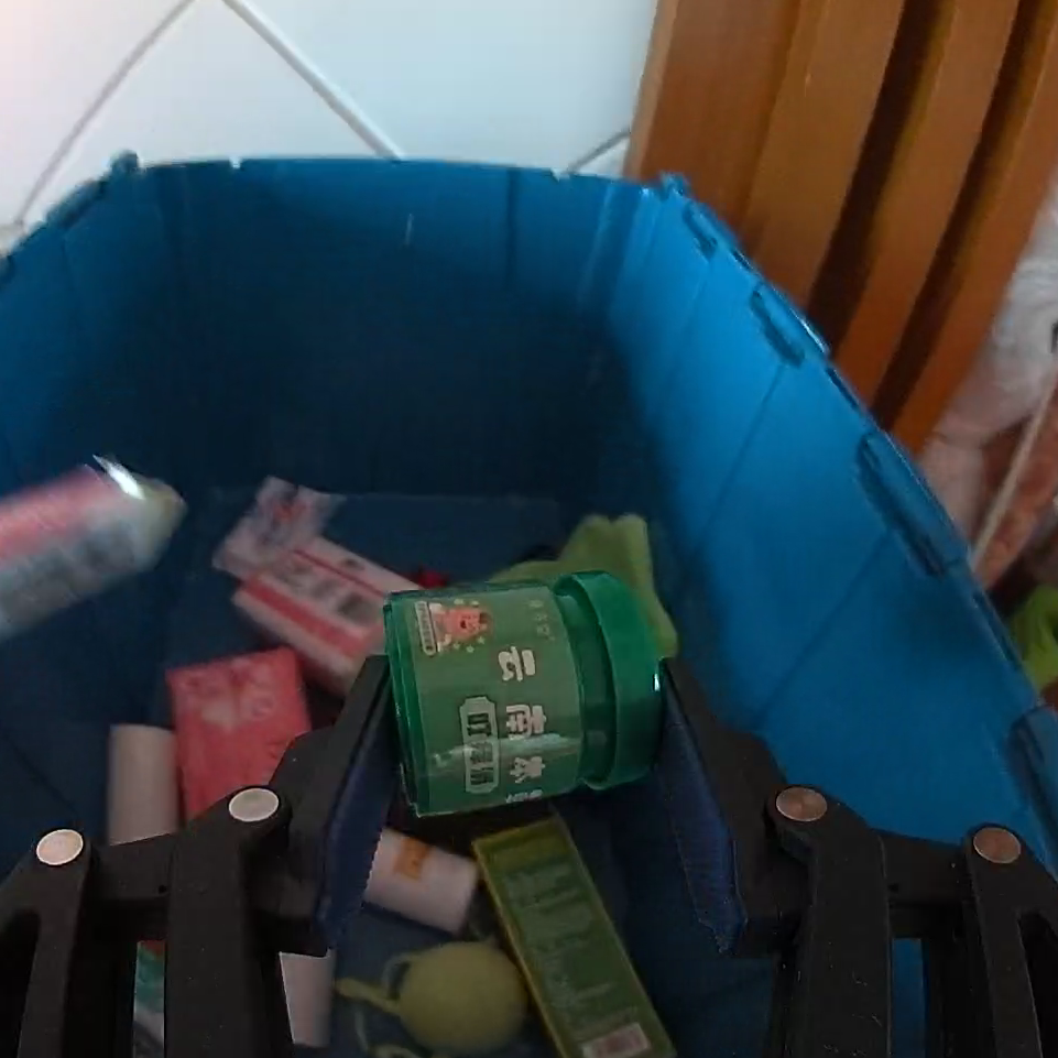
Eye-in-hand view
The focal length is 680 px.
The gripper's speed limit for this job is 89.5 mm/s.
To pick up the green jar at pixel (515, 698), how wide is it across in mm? 43 millimetres
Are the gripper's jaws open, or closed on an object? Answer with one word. Closed
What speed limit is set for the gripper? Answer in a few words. 89.5 mm/s
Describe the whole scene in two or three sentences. A black two-jawed gripper holds a green jar with white Chinese lettering over a deep blue bin. Inside the bin are boxes, white cylindrical items, a pale green ball-like object and other small things, with a blurry pink and white item at the left. Behind the bin are a white tiled surface with diagonal lines and some orange-brown wooden slats.
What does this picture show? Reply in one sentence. A black gripper holds a green jar with a lid above a blue bin containing assorted small items.
